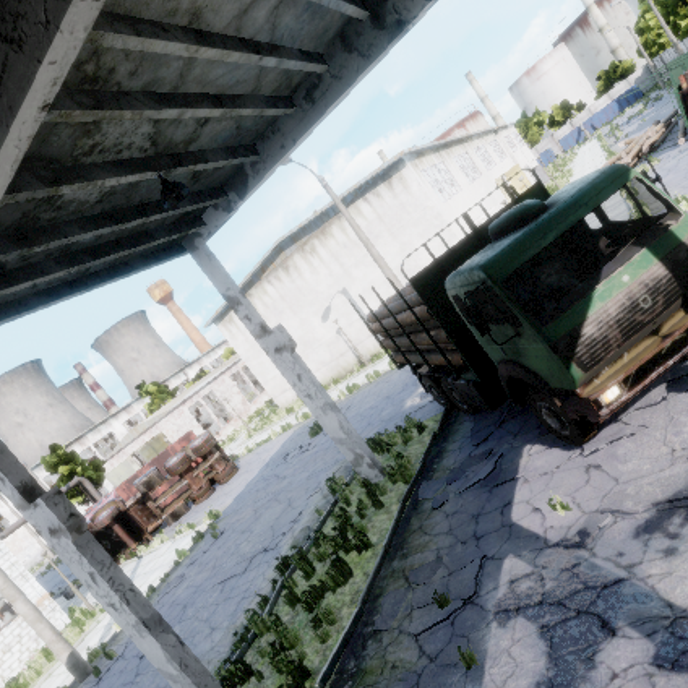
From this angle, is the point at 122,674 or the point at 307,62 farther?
the point at 122,674

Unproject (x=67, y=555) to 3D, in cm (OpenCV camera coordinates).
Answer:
(-415, 318, 737)

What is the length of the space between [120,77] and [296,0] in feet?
10.4

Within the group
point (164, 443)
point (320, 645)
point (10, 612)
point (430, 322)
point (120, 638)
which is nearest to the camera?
point (320, 645)

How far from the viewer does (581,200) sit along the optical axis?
8.12 meters

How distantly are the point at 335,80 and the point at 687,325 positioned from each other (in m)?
7.47

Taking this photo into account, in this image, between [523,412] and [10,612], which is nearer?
[523,412]

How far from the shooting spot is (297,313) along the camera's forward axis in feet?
106

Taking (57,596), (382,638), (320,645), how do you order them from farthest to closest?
1. (57,596)
2. (320,645)
3. (382,638)

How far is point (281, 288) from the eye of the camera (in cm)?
3202

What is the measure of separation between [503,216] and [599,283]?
6.51 feet

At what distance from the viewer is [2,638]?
20.1m

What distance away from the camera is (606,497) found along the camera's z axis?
7532 mm

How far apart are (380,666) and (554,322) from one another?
553 cm

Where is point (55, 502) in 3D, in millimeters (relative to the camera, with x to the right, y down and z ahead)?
(-4168, 2295, 7154)

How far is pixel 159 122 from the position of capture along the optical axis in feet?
26.4

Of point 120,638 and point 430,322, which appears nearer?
point 430,322

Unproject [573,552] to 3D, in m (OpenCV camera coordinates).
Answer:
(3.06, 2.81, 6.94)

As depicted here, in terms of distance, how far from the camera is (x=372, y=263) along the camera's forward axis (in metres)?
29.3

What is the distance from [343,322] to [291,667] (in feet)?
78.4

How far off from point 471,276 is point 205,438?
2163 centimetres

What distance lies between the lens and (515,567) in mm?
7379

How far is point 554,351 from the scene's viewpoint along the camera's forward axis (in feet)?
24.7
